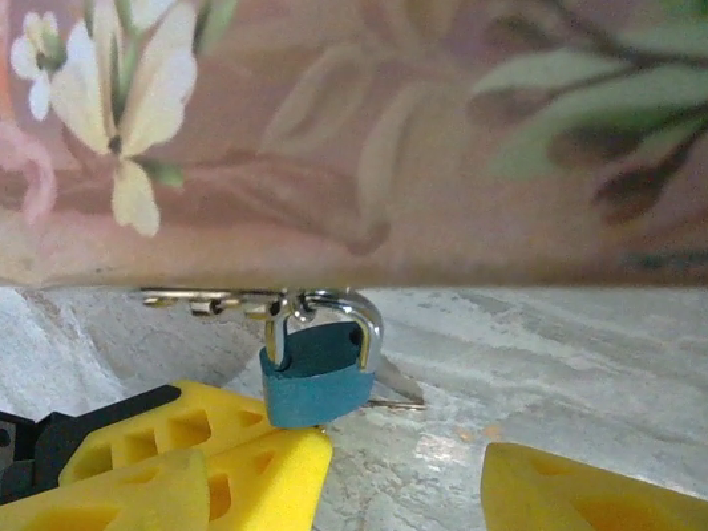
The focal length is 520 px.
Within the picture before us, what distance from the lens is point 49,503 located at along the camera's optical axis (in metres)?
0.070

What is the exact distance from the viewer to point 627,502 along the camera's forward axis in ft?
0.234

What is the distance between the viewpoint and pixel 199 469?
0.089 meters

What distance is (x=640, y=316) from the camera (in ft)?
0.354

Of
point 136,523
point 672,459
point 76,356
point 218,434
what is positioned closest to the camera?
point 136,523

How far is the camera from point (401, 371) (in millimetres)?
139

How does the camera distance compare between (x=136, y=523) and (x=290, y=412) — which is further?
(x=290, y=412)

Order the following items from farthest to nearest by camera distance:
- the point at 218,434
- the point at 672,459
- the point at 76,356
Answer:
1. the point at 76,356
2. the point at 218,434
3. the point at 672,459

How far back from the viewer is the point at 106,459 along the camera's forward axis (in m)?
0.131

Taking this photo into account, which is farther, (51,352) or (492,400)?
(51,352)

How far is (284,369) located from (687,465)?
85 millimetres

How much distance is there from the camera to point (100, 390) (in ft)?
0.720

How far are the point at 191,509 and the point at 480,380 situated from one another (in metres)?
0.074

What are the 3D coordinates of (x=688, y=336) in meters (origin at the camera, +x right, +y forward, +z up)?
(0.066, 0.104, -0.014)

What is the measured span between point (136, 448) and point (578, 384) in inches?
4.30

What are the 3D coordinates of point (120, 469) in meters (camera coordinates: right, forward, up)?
(-0.038, 0.081, -0.033)

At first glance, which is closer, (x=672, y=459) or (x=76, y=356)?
(x=672, y=459)

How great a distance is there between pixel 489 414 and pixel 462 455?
0.047 feet

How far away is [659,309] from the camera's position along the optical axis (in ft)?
0.348

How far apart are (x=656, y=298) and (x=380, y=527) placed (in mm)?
98

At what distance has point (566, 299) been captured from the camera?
11.5 cm

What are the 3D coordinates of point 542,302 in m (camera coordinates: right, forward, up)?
(0.042, 0.118, -0.008)

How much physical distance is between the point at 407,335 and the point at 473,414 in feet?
0.085
